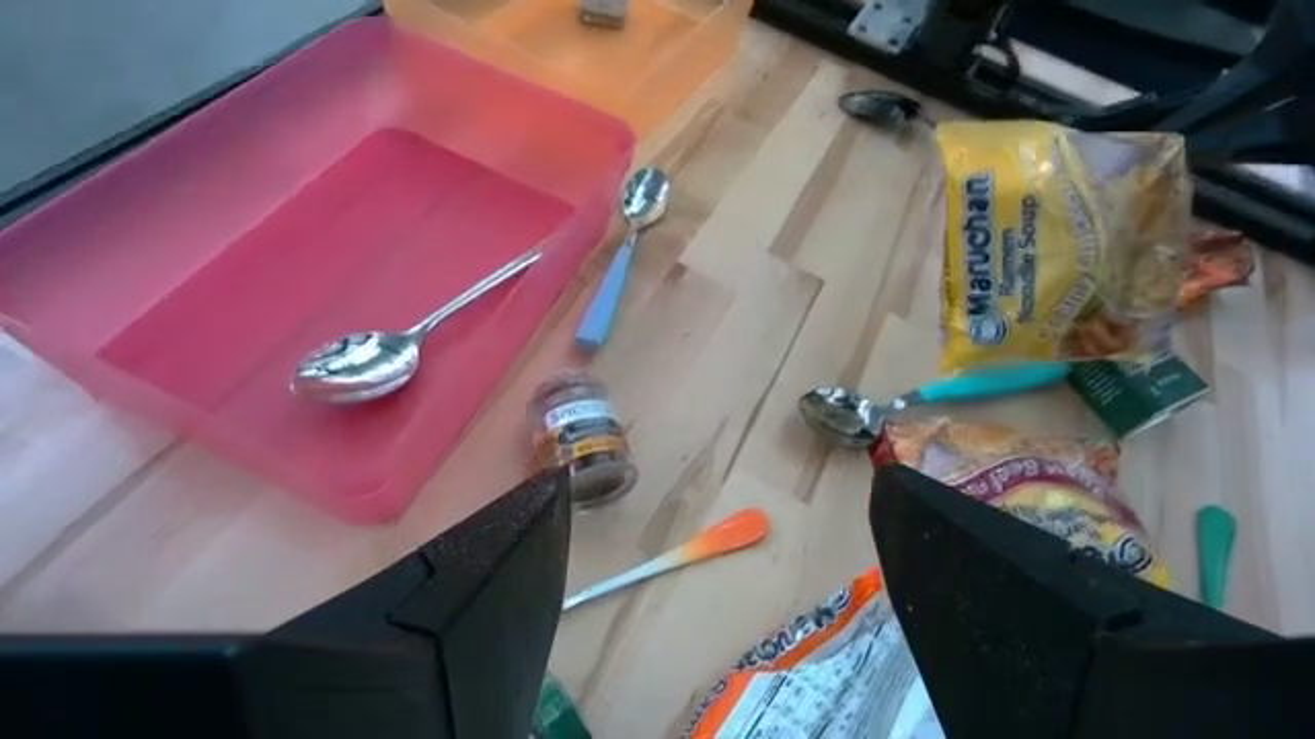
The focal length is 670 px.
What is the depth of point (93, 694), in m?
0.035
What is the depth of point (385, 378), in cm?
31.0
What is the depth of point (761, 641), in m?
0.273
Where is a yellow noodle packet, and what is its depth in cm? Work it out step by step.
Location: (1065, 198)
Opposite edges: (946, 247), (1184, 243)
Size in pixels = √((1184 − 946)² + (247 − 243)²) = 238 px
True size ≈ 11.8 cm
Depth = focal length × true size ÷ size in pixels = 670 × 11.8 ÷ 238 = 33.2 cm
